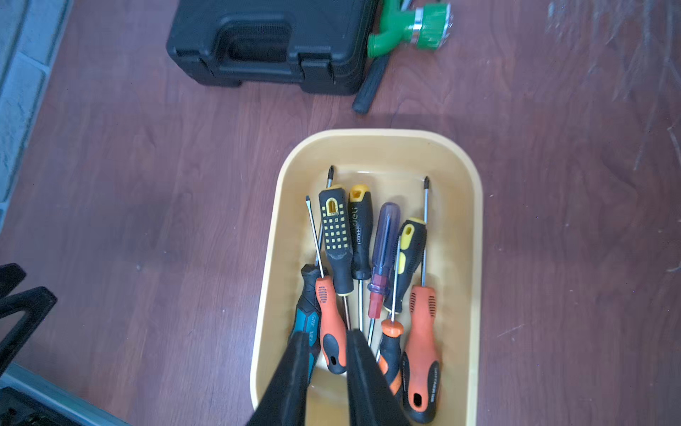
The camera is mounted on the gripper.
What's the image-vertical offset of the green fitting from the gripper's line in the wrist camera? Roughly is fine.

137 millimetres up

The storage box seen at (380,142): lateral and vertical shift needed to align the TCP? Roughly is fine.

42 millimetres right and 44 millimetres up

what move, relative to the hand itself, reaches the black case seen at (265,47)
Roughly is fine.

81 millimetres left, 123 millimetres up and 277 millimetres forward

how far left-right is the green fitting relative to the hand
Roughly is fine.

89 millimetres right

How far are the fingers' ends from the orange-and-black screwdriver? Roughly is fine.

133 millimetres

